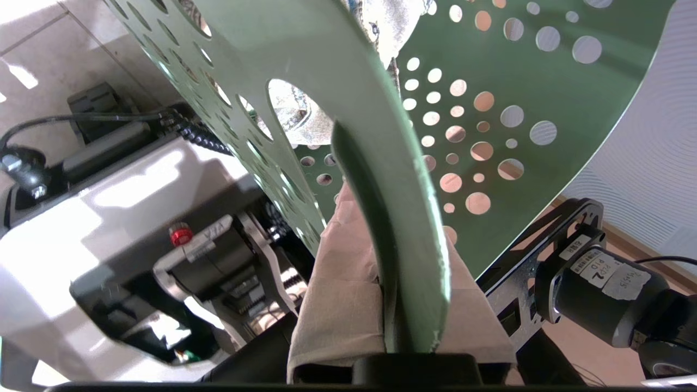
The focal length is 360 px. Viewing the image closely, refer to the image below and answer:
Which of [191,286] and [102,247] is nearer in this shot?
[102,247]

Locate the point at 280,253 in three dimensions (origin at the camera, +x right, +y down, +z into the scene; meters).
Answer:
(-0.130, 0.103, 0.682)

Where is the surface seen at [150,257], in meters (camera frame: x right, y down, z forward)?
(-0.258, 0.075, 0.460)

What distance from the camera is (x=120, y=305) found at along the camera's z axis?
523 millimetres

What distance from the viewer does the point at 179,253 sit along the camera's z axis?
48.5cm

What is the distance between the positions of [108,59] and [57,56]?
0.061 m

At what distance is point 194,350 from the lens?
2.156 ft

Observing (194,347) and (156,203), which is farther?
(194,347)

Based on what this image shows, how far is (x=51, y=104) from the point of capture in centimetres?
52.9

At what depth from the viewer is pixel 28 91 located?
0.505 metres

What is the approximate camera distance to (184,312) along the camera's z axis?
24.42 inches

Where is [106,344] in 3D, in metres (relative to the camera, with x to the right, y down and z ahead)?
(-0.346, 0.208, 0.503)

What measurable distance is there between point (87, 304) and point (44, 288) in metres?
0.057

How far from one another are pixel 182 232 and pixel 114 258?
0.264 ft

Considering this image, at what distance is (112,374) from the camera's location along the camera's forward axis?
547 millimetres

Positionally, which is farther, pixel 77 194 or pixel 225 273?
pixel 225 273

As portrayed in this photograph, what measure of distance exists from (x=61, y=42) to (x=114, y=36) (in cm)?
6.6

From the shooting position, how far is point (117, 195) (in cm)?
38.3

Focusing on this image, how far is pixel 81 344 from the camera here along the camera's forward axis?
1.573 ft

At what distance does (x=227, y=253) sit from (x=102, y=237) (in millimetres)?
220

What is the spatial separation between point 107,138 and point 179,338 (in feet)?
1.330
